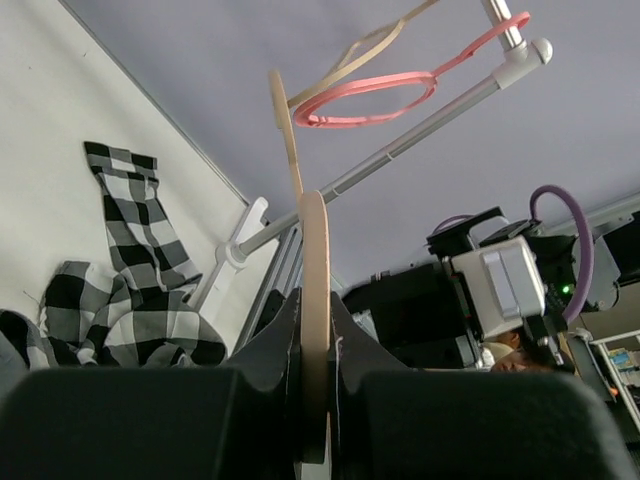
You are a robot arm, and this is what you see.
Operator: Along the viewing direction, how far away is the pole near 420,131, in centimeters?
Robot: 49.9 cm
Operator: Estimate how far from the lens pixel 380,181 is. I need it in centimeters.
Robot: 83.7 cm
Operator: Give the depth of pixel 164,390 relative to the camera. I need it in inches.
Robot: 1.4 in
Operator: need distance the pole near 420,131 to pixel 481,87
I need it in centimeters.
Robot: 8.5 cm
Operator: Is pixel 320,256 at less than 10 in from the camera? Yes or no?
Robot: yes
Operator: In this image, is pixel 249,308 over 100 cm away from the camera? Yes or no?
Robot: no
